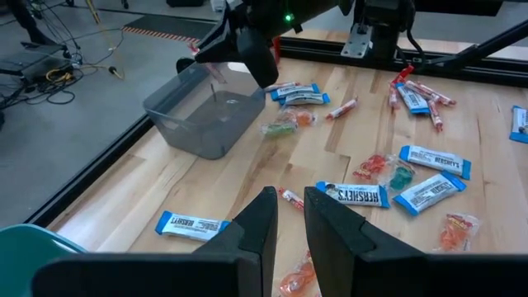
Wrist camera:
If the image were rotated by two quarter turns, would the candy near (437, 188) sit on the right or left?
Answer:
left
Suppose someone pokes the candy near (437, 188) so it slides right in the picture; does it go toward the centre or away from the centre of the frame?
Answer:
away from the centre
